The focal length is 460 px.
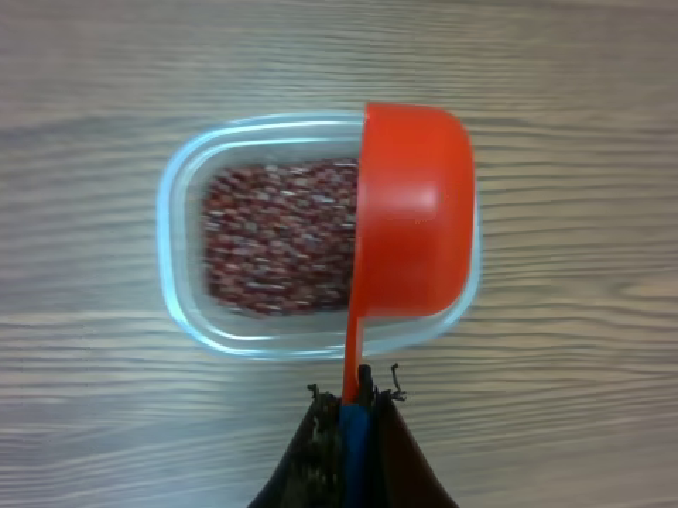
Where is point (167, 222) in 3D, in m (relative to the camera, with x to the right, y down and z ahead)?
(-0.080, -0.015, 0.219)

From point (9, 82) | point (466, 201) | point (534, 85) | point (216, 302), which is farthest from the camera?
point (534, 85)

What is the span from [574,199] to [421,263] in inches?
10.07

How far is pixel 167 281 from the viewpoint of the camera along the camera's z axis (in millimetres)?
219

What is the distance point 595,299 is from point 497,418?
11.0 cm

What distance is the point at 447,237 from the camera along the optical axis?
110mm

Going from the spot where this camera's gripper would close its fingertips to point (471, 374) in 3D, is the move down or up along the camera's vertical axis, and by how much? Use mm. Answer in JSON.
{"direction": "down", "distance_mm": 49}

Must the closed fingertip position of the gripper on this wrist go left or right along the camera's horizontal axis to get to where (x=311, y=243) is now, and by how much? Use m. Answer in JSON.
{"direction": "left", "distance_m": 0.021}

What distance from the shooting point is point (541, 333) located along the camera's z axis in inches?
12.40

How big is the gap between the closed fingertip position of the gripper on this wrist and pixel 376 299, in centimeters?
3.1

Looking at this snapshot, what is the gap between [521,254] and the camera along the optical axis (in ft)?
1.02

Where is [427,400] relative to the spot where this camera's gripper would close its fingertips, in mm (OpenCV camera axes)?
(55, 65, 213)

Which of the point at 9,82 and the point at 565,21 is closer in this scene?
the point at 9,82

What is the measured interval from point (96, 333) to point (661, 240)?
1.286 feet

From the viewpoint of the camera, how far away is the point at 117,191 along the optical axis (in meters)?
0.29

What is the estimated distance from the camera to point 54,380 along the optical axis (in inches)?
11.26

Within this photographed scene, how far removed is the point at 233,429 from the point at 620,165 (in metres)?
0.32

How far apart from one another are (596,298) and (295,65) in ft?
0.86

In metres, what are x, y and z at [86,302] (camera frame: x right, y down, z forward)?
(-0.153, 0.030, 0.287)

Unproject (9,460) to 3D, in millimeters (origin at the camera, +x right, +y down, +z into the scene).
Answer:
(-197, 124, 285)

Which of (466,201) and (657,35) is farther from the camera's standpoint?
(657,35)

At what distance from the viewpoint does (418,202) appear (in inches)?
4.22

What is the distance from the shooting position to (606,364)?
320mm

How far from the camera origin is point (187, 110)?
0.952ft

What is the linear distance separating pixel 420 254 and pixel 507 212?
22.6cm

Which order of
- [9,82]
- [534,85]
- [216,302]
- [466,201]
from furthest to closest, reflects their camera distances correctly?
[534,85] > [9,82] > [216,302] > [466,201]

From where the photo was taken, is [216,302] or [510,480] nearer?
[216,302]
